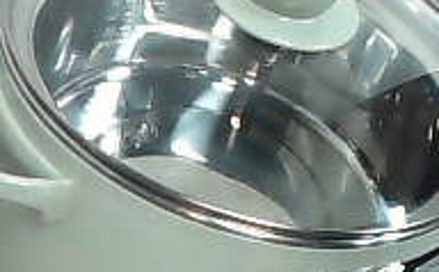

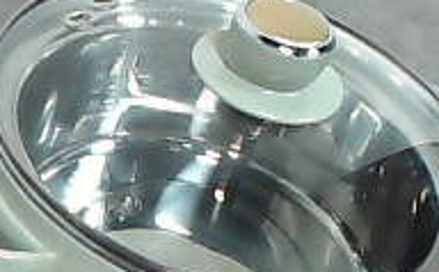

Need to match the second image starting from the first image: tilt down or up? Up
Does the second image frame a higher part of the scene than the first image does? Yes
